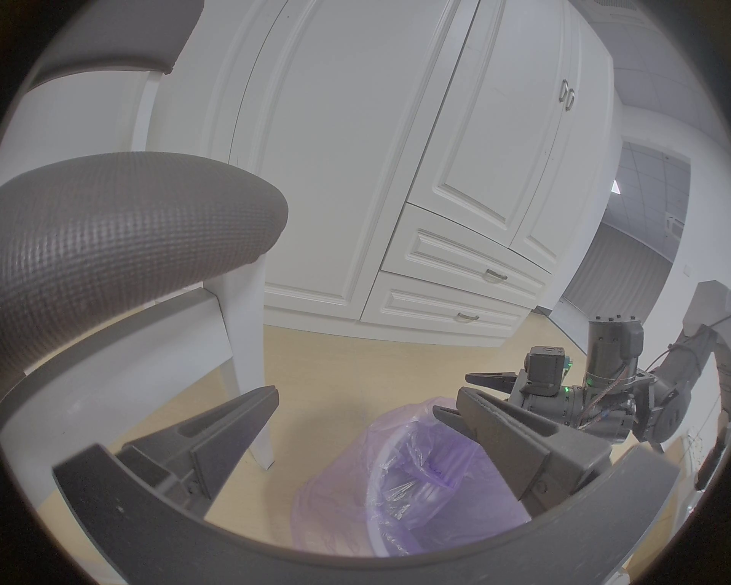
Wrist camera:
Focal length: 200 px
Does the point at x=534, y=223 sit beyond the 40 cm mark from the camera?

yes

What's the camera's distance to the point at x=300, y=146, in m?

0.330 m.

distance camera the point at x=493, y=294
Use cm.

That's 63.6 cm.

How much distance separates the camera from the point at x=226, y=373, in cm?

The point at x=226, y=373 sits about 11.1 cm away.

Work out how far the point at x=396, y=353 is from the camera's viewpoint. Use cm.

Roughly 65.3 cm.

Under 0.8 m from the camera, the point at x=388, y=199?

yes

